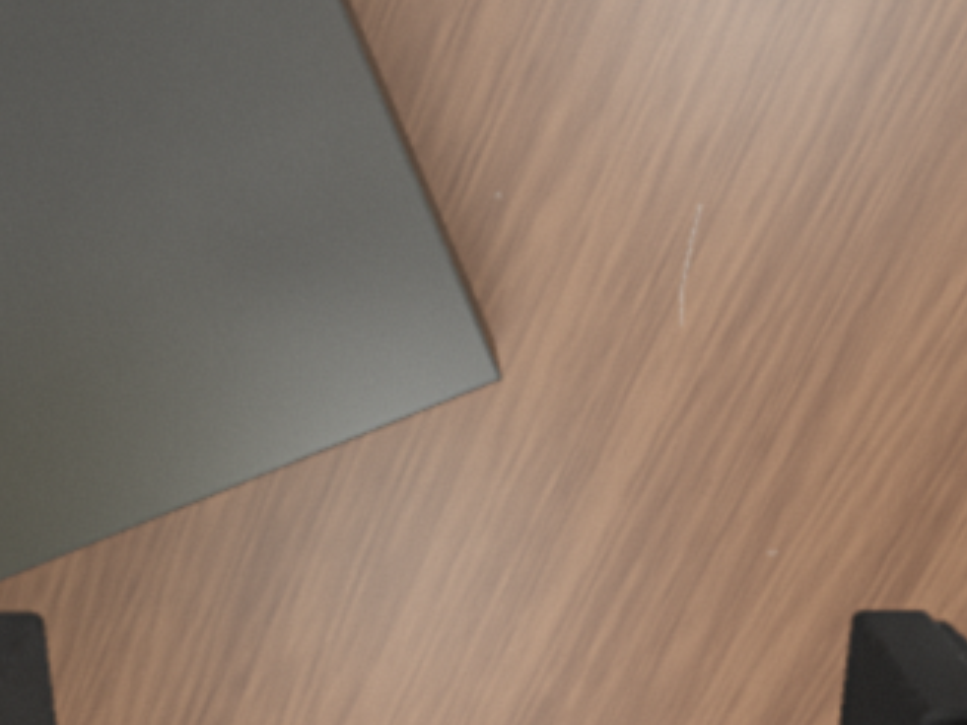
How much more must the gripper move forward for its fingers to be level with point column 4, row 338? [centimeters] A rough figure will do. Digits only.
11
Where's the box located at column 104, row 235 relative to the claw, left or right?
left
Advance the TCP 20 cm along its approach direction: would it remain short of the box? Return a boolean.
false
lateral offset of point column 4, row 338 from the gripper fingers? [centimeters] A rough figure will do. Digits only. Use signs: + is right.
-9
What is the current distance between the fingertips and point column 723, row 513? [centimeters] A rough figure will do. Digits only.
17
